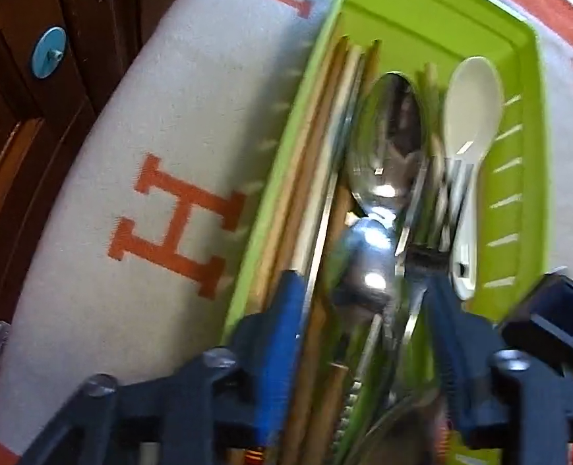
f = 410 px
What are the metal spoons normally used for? They are normally used for scooping up, eating or stirring food.
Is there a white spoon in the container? Yes, there is.
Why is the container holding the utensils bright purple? The container isn't purple; it is lime green.
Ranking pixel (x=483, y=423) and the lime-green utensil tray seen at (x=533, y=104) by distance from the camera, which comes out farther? The lime-green utensil tray seen at (x=533, y=104) is further away.
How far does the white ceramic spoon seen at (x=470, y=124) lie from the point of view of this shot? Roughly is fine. I'd say 18 centimeters.
